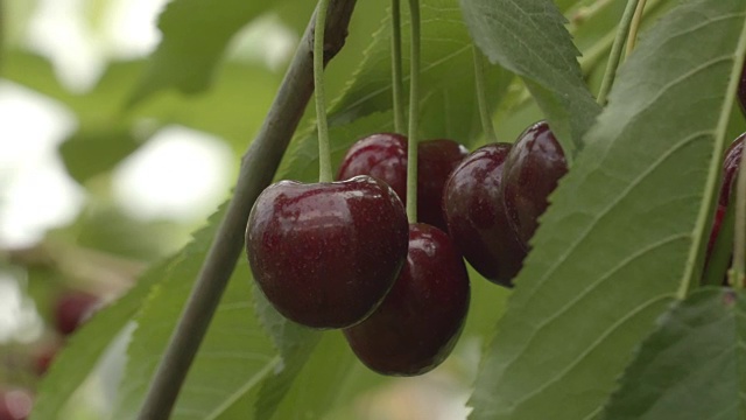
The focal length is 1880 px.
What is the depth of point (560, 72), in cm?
28.1
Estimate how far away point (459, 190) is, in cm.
30.7
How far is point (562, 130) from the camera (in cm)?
28.0
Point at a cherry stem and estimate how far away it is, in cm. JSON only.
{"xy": [483, 96], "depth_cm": 32.8}
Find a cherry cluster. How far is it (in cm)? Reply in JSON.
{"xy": [393, 254], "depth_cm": 29.5}
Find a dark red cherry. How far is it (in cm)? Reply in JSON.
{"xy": [326, 249], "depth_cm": 29.2}
